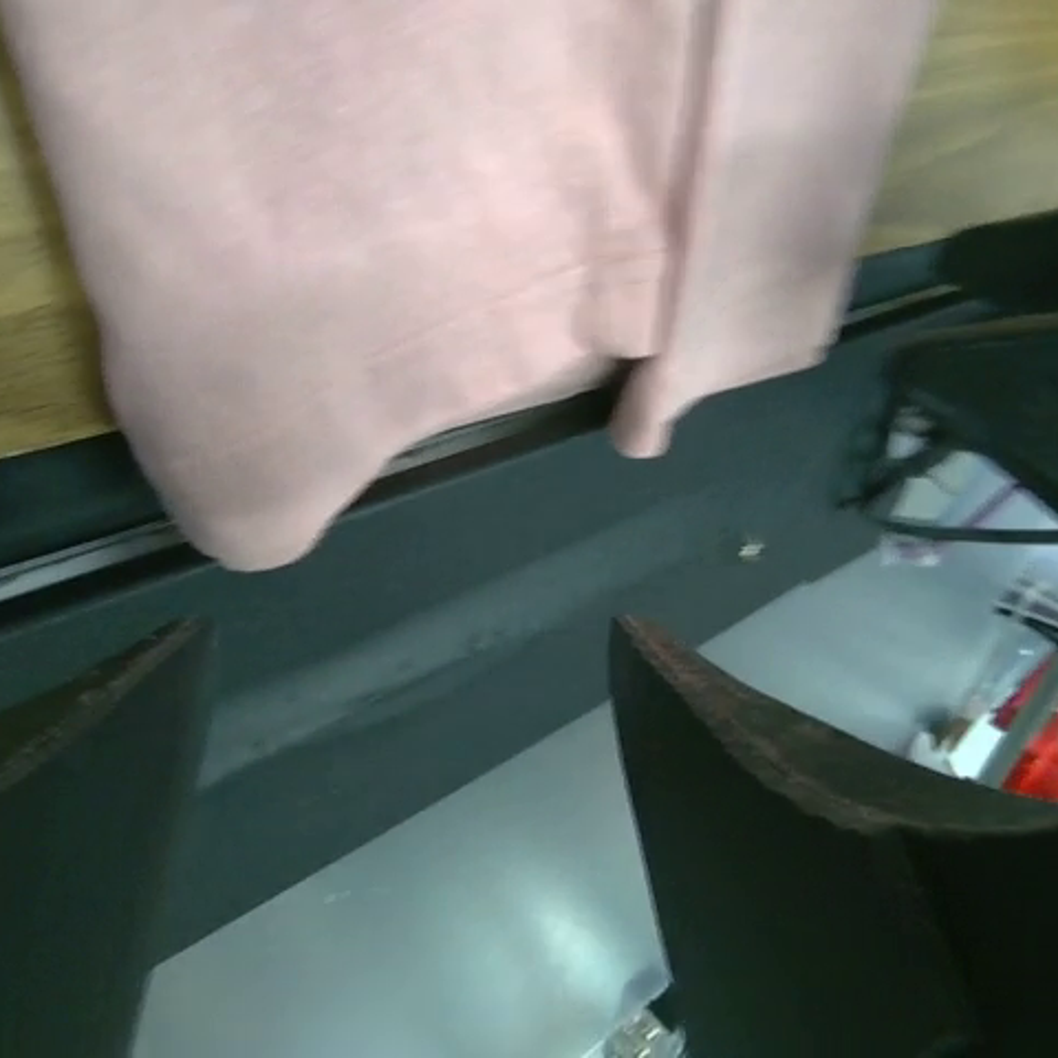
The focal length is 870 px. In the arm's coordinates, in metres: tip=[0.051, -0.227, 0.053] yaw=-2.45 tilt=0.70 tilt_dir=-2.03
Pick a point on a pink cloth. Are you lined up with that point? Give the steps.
Pink cloth: pixel (373, 225)
Spot straight below the gripper: (297, 532)
Error right in the picture ~ 0.028 m
Error up in the picture ~ 0.054 m
Picture right, in the arm's axes = (cos(yaw), sin(yaw)) = (cos(-2.45), sin(-2.45)) = (-0.770, -0.638)
Picture up, in the arm's axes = (-sin(yaw), cos(yaw)) = (0.638, -0.770)
Move = error right * picture right + error up * picture up = 0.028 * (-0.770, -0.638) + 0.054 * (0.638, -0.770) = (0.013, -0.059) m
Goal = tip + move = (0.051, -0.227) + (0.013, -0.059) = (0.064, -0.286) m
Distance to move = sqrt(0.013**2 + (-0.059)**2) = 0.060 m
Lined up (within 0.02 m)? 0.060 >= 0.02, so no
